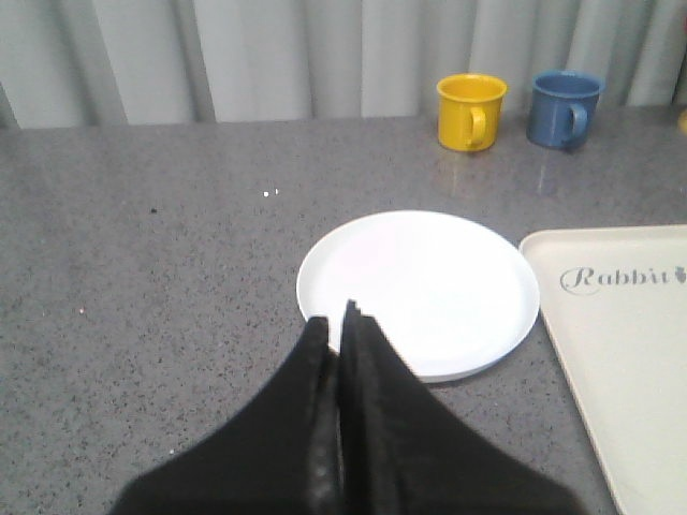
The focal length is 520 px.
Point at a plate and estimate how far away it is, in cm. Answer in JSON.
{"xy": [449, 290], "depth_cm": 43.0}
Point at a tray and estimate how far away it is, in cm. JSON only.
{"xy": [612, 283], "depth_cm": 42.0}
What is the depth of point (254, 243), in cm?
49.4
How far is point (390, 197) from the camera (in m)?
0.544
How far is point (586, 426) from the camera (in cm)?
31.4
